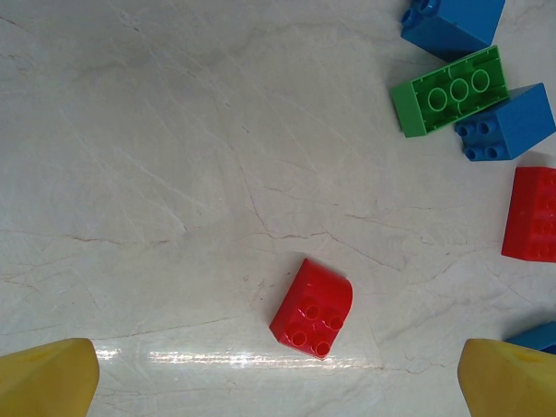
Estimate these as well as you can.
From the gripper's fingertips, is the red lego at column 312, row 313 farther than 5 cm away in a straight line?
Yes.
one word, left or right: which side of the red lego at column 312, row 313 is the blue brick at column 451, row 29 on in the picture?
Right.
In this photo, which way must the blue brick at column 451, row 29 travel vertically to reach the red lego at column 312, row 313: up or down?
Down.
Hey, if I nudge the gripper 7.6 cm forward, are the fingertips going to end up past the blue brick at column 451, row 29?
No.
